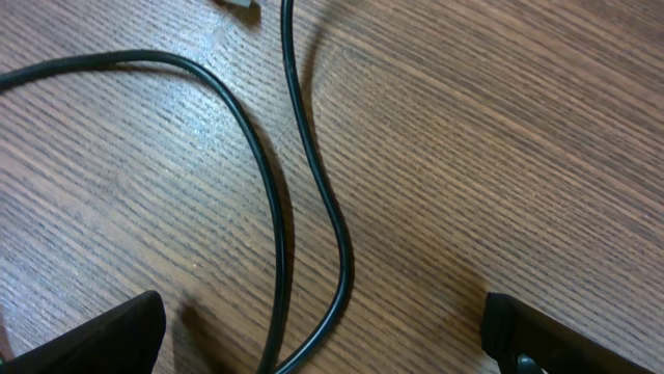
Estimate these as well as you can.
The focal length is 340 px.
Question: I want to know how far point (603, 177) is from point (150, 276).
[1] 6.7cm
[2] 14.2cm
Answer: [2]

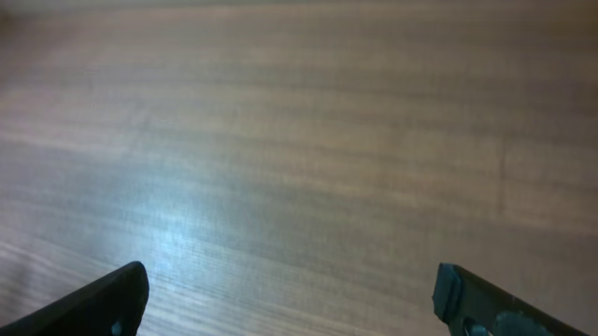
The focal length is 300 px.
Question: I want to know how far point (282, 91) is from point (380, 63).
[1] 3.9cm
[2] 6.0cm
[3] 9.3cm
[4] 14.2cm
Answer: [4]

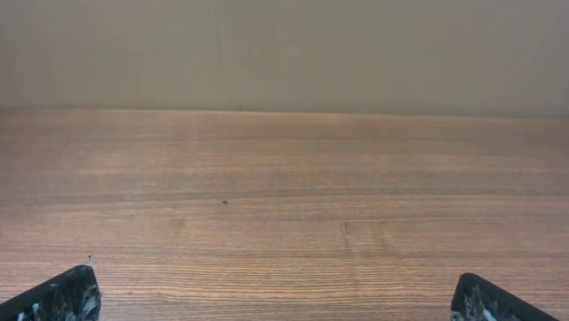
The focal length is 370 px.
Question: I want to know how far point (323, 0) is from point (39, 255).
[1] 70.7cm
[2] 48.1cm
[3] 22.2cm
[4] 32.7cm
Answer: [2]

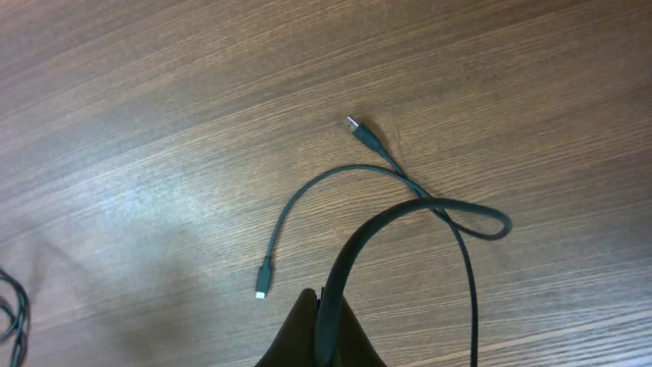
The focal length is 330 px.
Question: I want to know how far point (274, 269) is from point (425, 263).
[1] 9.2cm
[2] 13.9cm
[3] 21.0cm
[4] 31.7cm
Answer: [2]

